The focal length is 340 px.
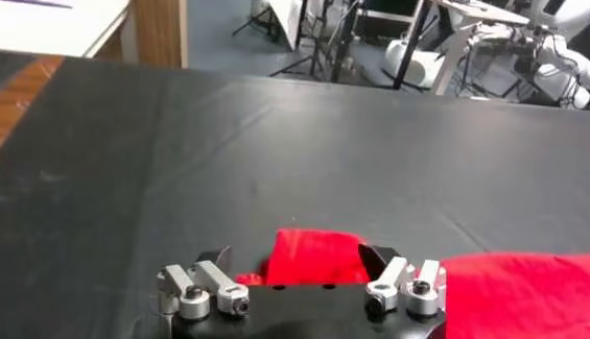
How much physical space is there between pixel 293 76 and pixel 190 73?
84.77 inches

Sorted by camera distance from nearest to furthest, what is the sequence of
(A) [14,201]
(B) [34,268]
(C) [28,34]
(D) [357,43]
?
(B) [34,268], (A) [14,201], (C) [28,34], (D) [357,43]

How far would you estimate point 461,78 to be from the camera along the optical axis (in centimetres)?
318.0

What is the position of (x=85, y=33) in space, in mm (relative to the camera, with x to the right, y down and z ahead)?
(-369, -238, 586)

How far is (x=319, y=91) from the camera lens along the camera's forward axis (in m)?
0.528

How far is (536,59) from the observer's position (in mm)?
1477

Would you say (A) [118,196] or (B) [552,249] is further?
(B) [552,249]

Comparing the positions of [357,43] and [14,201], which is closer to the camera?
[14,201]

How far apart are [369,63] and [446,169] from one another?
298.1cm

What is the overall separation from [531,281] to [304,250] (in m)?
0.173

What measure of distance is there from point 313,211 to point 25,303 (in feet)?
0.726

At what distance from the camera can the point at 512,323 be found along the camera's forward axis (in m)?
0.237

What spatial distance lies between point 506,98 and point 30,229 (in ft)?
8.827

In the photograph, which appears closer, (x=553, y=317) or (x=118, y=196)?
(x=553, y=317)

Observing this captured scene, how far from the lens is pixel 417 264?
11.57 inches

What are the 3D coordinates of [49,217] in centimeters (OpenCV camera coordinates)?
(-19.0, 3.7, 25.6)

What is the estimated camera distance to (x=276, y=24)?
10.885ft

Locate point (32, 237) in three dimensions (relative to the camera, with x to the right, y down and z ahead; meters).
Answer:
(-0.190, 0.049, 0.240)

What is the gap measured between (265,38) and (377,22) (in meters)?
1.335

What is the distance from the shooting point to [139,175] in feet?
1.023

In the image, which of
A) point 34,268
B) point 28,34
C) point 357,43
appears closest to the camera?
point 34,268

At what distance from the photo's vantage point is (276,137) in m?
0.407

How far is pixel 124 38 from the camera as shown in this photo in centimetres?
96.0
